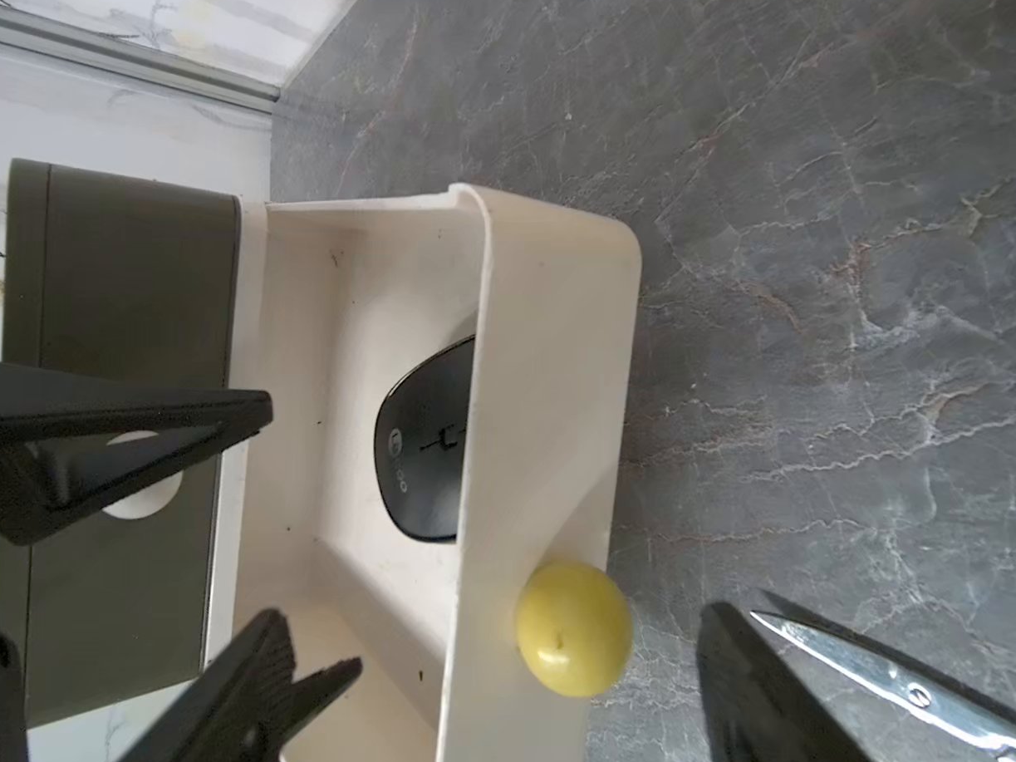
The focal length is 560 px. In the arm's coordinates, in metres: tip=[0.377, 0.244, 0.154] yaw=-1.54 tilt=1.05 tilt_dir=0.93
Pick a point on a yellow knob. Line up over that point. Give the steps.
Yellow knob: pixel (573, 640)
Spot straight below the gripper: (847, 531)
Error right in the picture ≈ -0.015 m
Error up in the picture ≈ -0.013 m
Picture right, in the arm's axes = (cos(yaw), sin(yaw)) = (cos(-1.54), sin(-1.54)) = (0.031, -1.000)
Picture up, in the arm's axes = (-sin(yaw), cos(yaw)) = (1.000, 0.031)
Move = error right · picture right + error up · picture up = -0.015 · (0.031, -1.000) + (-0.013) · (1.000, 0.031) = (-0.013, 0.015) m
New position = tip + move = (0.377, 0.244) + (-0.013, 0.015) = (0.364, 0.259) m
Length of the move = √((-0.013)² + 0.015²) = 0.01985 m
Already lined up (within 0.02 m)? 0.01985 < 0.02, so yes
